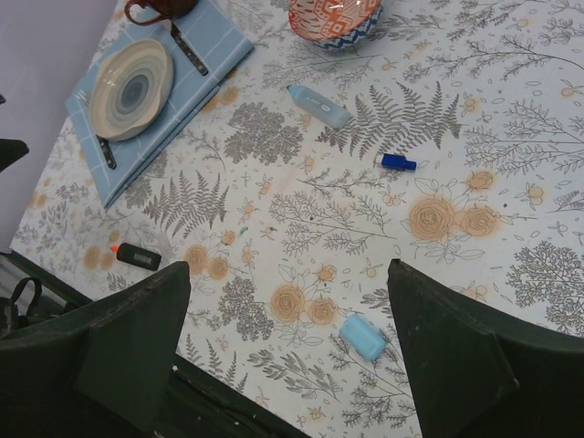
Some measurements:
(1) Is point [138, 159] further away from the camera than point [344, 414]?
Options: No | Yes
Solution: Yes
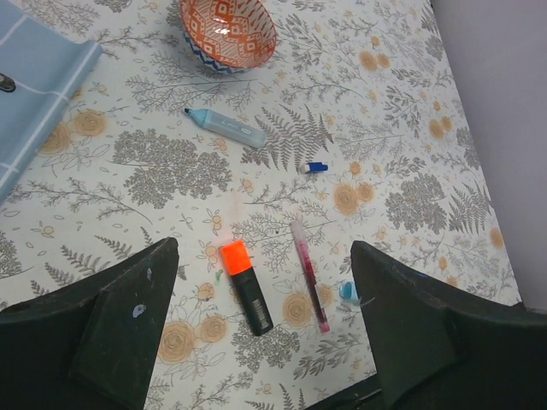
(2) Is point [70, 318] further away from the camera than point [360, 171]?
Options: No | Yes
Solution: No
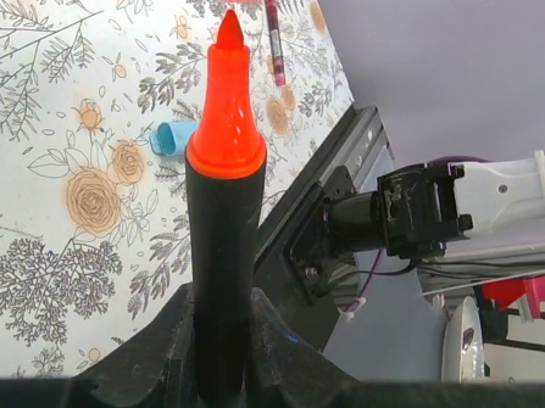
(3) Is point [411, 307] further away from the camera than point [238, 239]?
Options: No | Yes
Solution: Yes
